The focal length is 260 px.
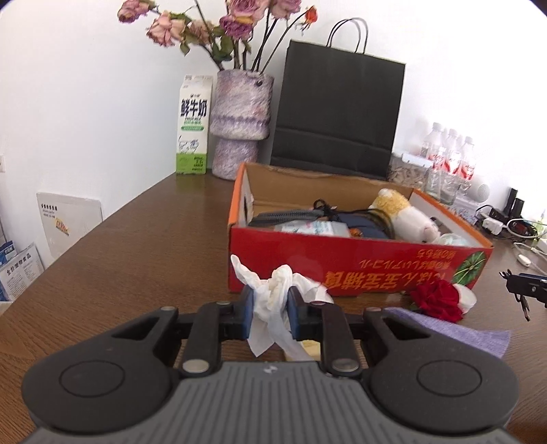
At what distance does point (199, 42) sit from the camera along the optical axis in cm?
39.4

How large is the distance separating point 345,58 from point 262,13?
0.650ft

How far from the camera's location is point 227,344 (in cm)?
18.0

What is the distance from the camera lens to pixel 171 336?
81mm

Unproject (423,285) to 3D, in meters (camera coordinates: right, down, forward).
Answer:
(0.164, 0.061, 0.235)

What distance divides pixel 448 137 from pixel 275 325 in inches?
26.57

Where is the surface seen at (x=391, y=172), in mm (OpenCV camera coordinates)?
(269, -126, 517)

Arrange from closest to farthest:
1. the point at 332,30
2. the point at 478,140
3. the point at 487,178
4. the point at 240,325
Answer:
the point at 240,325, the point at 332,30, the point at 478,140, the point at 487,178

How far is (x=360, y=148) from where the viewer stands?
0.50 m

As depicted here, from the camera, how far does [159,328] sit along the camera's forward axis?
76 millimetres

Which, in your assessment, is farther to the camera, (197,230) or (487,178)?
(487,178)

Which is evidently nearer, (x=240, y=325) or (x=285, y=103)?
(x=240, y=325)

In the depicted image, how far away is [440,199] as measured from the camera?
476 millimetres

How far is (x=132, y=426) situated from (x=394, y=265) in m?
0.24

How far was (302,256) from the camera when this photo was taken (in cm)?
21.4

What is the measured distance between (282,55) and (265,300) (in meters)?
0.59

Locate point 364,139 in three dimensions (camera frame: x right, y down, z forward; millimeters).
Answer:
(196, -189, 488)

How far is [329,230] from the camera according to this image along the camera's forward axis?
27.5 centimetres

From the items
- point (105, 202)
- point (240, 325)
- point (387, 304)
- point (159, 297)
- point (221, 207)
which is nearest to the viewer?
point (240, 325)

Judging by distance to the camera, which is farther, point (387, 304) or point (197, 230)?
point (197, 230)

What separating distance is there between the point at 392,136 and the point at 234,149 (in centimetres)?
34.0

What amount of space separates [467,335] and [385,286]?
0.10 m

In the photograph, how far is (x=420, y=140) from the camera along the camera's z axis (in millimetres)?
573
